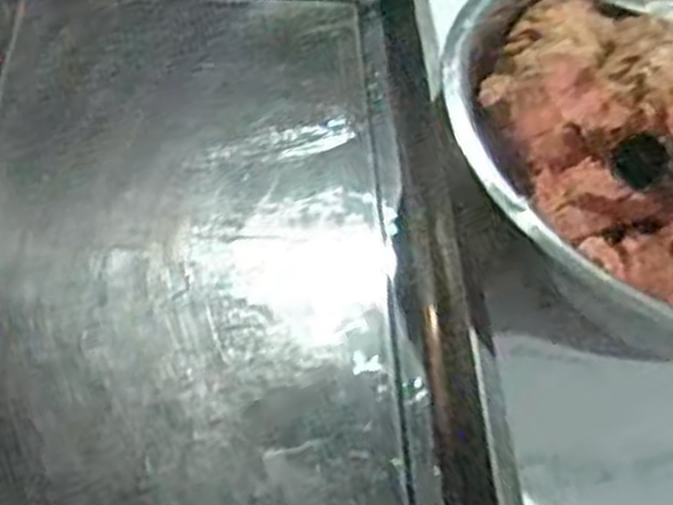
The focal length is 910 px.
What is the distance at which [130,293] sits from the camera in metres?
0.590

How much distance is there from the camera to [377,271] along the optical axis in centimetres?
62.7

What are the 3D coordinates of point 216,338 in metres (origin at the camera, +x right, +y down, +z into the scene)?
(-0.077, 0.054, 0.586)

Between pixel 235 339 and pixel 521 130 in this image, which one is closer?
pixel 235 339

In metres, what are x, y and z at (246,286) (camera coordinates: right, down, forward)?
(-0.061, 0.022, 0.612)

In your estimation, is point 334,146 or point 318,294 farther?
point 334,146

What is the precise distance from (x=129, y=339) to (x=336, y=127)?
0.234 metres

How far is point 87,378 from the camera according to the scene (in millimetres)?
554

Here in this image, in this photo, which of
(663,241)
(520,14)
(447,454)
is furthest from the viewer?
(520,14)

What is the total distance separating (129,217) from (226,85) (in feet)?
0.483

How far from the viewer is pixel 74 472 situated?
1.740 feet

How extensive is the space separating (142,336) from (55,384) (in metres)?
0.060

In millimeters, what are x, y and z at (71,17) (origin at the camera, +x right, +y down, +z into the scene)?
(-217, -191, 709)

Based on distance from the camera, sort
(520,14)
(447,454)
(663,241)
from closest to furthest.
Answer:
(447,454) → (663,241) → (520,14)

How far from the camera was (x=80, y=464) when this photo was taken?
533mm

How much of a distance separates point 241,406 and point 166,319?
7.5cm

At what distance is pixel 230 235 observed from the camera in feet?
2.070

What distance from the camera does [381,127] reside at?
2.286 ft

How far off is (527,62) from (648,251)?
0.155 metres

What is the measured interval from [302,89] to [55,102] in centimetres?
19.4

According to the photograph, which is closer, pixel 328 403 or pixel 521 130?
pixel 328 403

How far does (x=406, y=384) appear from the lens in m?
0.583

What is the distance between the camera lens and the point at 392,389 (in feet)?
1.923
